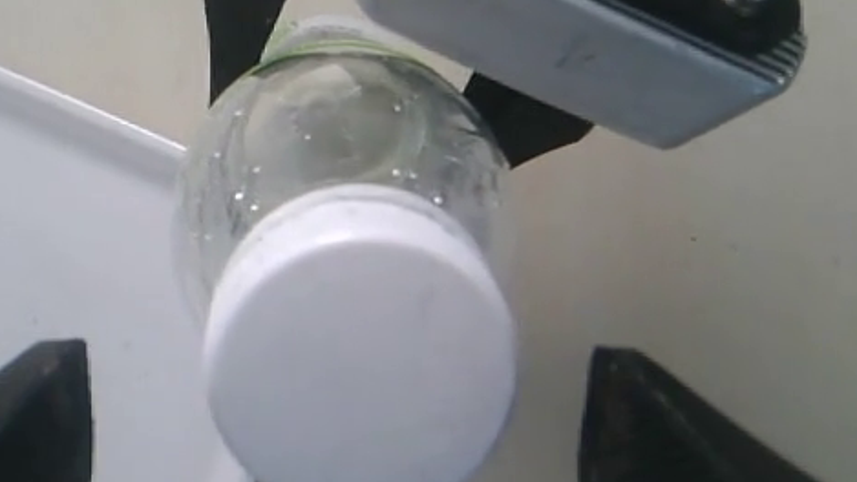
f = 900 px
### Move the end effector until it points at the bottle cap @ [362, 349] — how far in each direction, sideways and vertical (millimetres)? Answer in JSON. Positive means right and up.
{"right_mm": 2, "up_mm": 13}

